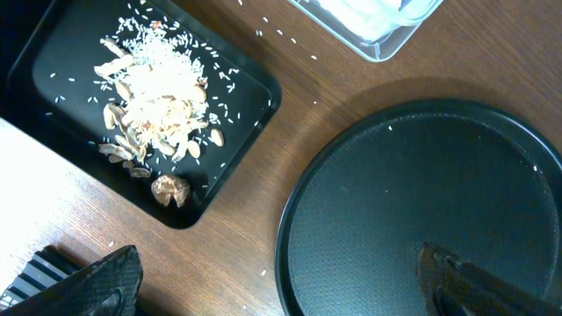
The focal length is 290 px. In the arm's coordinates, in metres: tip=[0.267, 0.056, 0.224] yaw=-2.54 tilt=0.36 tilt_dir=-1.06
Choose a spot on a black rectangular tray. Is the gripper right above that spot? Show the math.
Black rectangular tray: at (63, 51)
Going straight down, the gripper lands at: (273, 169)
Offset right in the picture ~ -0.229 m
Offset up in the picture ~ 0.128 m
Picture right, in the arm's axes = (cos(yaw), sin(yaw)) = (cos(-2.54), sin(-2.54)) = (-0.824, -0.566)
Picture up, in the arm's axes = (-sin(yaw), cos(yaw)) = (0.566, -0.824)
Move = offset right * picture right + offset up * picture up = -0.229 * (-0.824, -0.566) + 0.128 * (0.566, -0.824) = (0.261, 0.024) m
New position = tip + move = (0.267, 0.056) + (0.261, 0.024) = (0.528, 0.080) m
Length of the move = sqrt(0.261**2 + 0.024**2) = 0.262 m
Lined up (within 0.02 m)? 0.262 >= 0.02, so no
